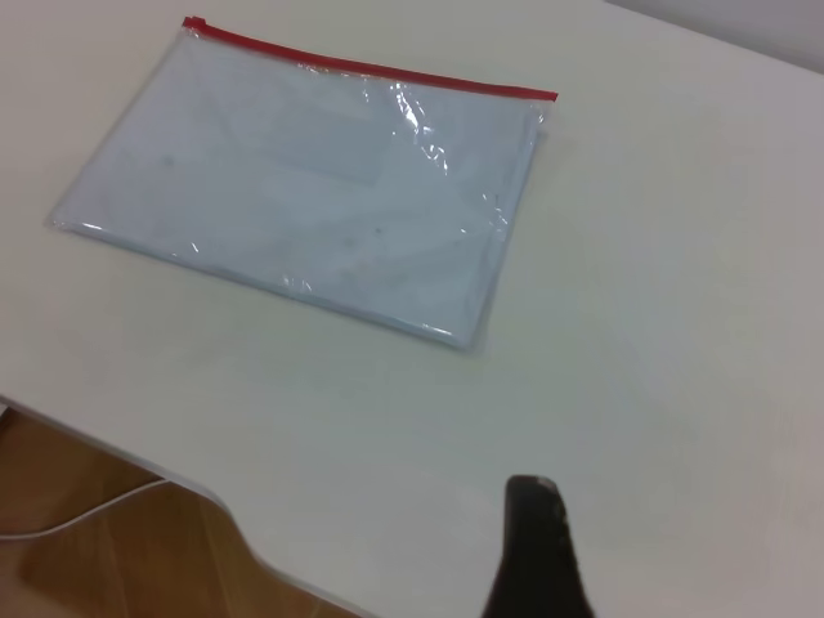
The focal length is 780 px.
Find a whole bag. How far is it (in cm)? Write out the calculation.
Pixel: (309, 179)
Opposite edges: (128, 107), (512, 222)
Apparent span = sqrt((512 - 128)^2 + (222 - 107)^2) = 401 px
Real span: about 31.9 cm
Distance = focal length * real span / apparent span = 780 * 31.9 / 401 = 62.0 cm
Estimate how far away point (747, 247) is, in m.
0.594
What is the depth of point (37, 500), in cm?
126.4
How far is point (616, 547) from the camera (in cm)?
46.8
